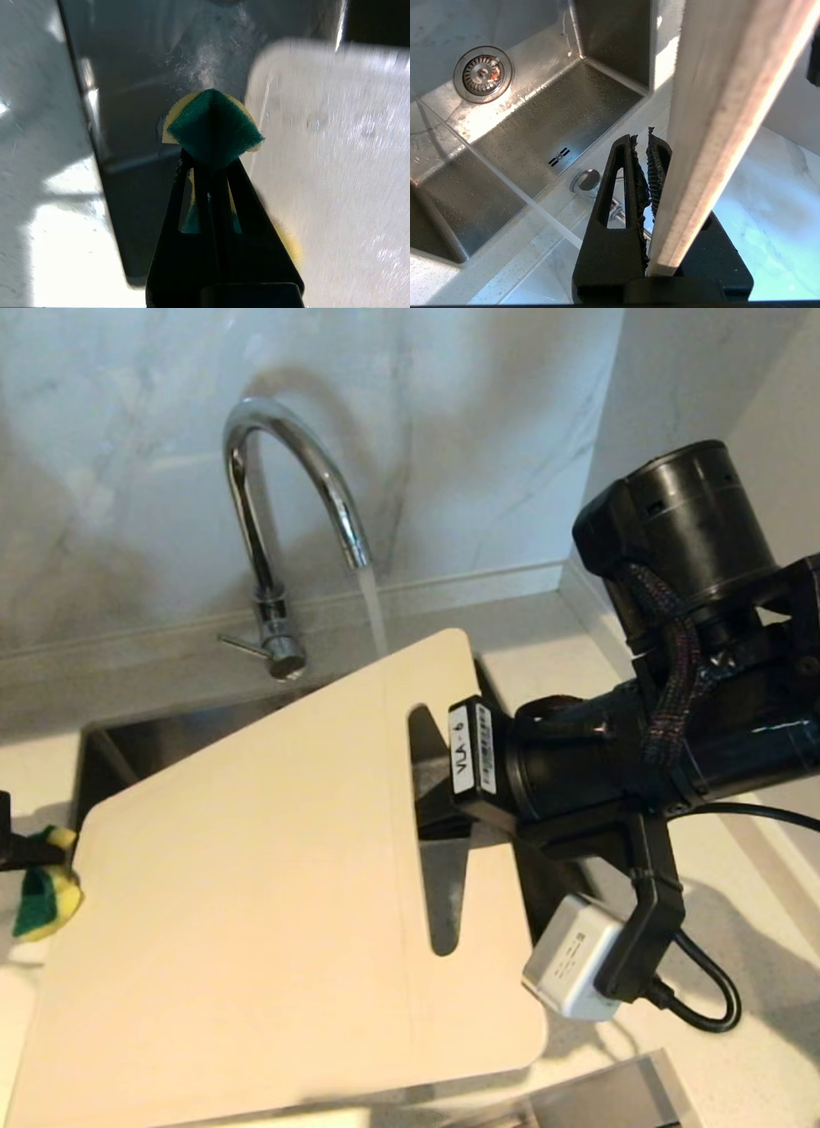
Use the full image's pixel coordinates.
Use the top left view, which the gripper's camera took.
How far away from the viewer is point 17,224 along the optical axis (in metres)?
0.180

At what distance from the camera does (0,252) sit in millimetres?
179

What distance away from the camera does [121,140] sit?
205 millimetres

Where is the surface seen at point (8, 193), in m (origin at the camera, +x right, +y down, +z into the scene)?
(-0.127, 0.025, 0.172)

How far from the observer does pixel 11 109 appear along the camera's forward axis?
0.524 ft

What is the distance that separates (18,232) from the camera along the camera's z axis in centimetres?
18.1

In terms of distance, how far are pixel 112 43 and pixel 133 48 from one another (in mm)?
15

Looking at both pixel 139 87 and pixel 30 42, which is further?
pixel 139 87

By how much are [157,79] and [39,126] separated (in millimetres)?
87

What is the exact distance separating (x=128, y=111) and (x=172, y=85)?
0.039 metres

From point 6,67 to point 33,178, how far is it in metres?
0.069

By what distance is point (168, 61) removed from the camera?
0.686 ft

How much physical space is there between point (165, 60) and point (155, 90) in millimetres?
22

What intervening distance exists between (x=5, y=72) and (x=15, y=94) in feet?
0.044

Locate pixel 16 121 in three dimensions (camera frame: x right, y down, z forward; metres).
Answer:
(-0.115, -0.020, 0.163)

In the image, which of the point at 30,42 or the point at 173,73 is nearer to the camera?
the point at 30,42

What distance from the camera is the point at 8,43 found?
0.150 meters

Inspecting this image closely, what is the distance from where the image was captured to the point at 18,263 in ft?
0.614

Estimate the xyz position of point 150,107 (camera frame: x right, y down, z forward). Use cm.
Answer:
(-4.1, -3.5, 21.0)

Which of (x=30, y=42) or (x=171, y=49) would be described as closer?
(x=30, y=42)

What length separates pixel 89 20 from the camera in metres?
0.175
